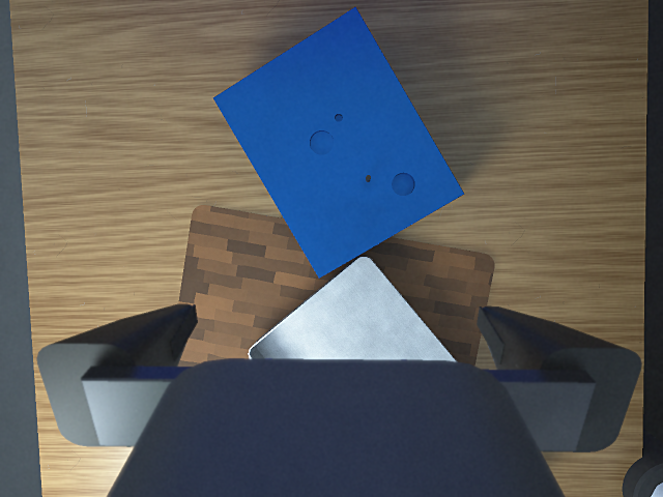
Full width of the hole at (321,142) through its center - 2.5 cm
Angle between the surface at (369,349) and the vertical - 90°
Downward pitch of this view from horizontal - 85°
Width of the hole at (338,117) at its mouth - 0.8 cm
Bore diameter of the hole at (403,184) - 2.4 cm
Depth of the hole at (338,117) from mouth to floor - 0.5 cm
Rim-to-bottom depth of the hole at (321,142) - 0.4 cm
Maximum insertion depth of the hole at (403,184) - 1.0 cm
